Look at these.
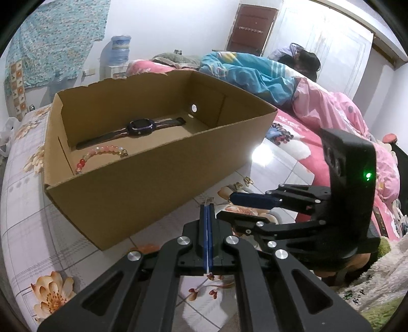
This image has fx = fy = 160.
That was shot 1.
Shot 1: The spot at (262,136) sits 24.5 cm from the camera.
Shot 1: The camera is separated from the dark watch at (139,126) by 27.1 cm.
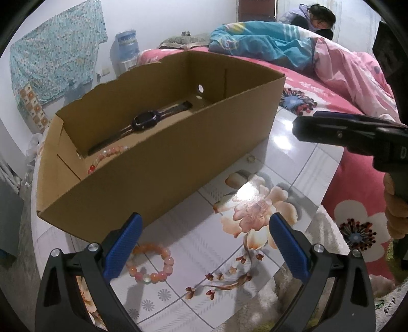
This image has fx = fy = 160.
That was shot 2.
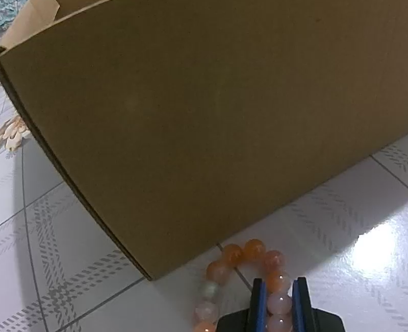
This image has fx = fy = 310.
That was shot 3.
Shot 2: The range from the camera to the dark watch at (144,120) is 26.9 cm.
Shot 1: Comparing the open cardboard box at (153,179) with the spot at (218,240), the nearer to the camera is the spot at (218,240).
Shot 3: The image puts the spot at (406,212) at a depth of 13.3 cm.
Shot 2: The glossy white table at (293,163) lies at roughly 21.9 cm from the camera.
